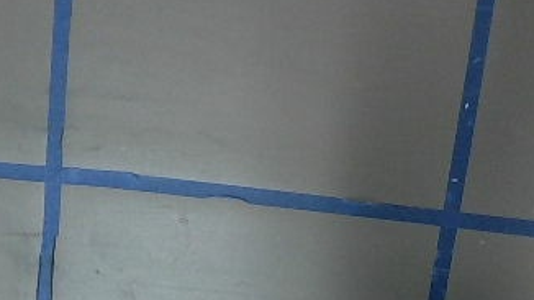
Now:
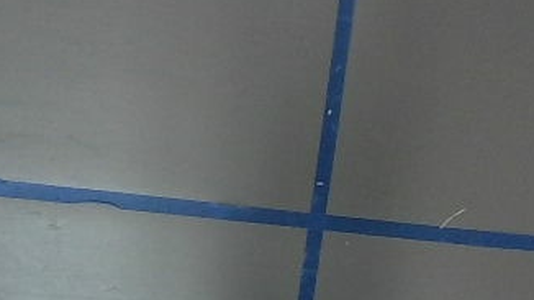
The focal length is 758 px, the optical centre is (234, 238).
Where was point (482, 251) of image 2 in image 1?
out of view
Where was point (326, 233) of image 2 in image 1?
[460, 231]
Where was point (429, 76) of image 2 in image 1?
out of view
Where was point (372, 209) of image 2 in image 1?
[510, 206]
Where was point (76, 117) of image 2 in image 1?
[207, 111]
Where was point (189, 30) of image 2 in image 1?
[323, 22]
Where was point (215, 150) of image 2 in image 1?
[346, 144]
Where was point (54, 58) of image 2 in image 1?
[188, 53]
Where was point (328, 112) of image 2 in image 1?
[466, 105]
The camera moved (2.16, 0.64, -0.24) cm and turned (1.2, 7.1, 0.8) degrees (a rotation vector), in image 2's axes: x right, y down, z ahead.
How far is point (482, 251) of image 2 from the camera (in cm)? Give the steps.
In image 1: out of view, so can't triangulate
Depth by eye ≈ 47.7 cm
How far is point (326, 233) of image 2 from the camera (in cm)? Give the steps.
In image 1: (460, 231)
Lens distortion: small
Without the rotation = (460, 231) rotated by (-1.2, -7.1, -0.8) degrees = (361, 244)
Shift in x = 361 - 326 = 35 px
Pixels from centre = 361 - 234 = 127 px
Depth = (focal length * move right - pixels from centre * move ahead) / shift = (758 * 2.16 - 127 * (-0.24)) / 35 = (1637.28 - (-30.48)) / 35 = 1667.76 / 35 = 47.7 cm
